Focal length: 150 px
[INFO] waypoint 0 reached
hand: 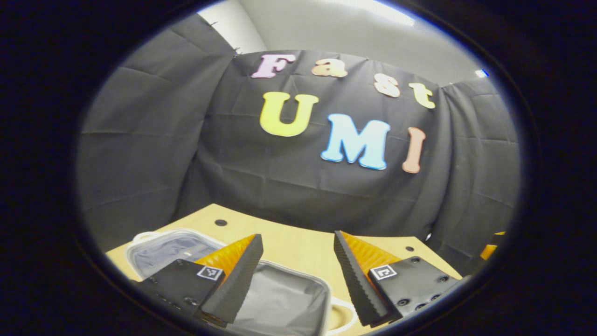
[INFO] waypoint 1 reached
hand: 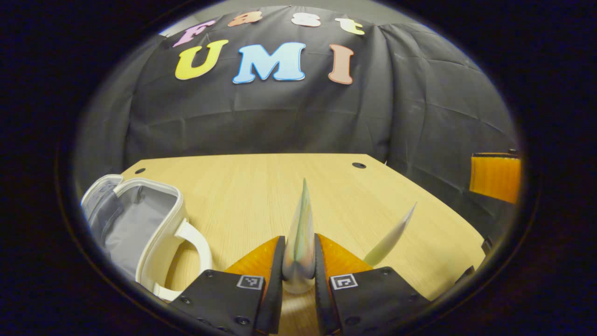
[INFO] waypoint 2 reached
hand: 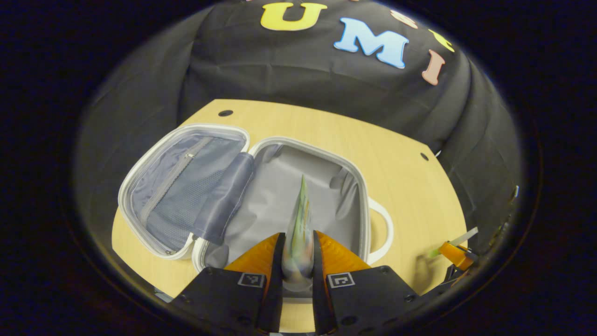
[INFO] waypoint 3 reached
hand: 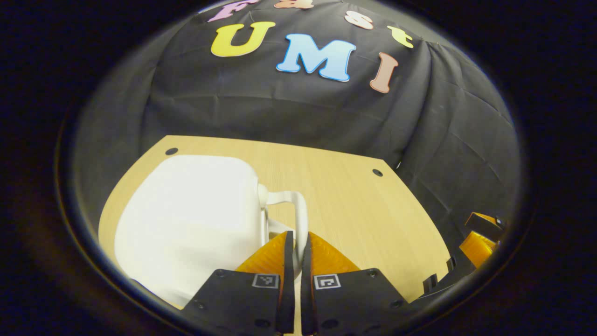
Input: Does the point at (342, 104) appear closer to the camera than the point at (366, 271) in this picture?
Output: no
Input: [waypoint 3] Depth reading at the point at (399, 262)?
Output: 249 mm
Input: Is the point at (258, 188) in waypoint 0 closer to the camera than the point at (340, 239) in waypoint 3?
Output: no
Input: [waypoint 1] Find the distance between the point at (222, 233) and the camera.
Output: 251 mm
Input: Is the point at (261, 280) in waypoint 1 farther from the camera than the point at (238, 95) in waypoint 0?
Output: no
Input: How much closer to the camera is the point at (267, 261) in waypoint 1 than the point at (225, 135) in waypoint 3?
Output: 699 mm
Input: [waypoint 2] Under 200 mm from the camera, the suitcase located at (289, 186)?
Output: no
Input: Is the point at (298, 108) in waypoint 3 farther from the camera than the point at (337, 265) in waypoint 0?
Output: yes
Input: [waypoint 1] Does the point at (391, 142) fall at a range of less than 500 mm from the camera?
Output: no
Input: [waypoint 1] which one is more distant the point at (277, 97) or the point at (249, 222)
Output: the point at (277, 97)
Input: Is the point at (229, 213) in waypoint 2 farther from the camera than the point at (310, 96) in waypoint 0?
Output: no
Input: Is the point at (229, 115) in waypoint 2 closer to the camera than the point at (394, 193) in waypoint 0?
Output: yes
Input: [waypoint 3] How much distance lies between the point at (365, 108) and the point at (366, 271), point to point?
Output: 900 mm
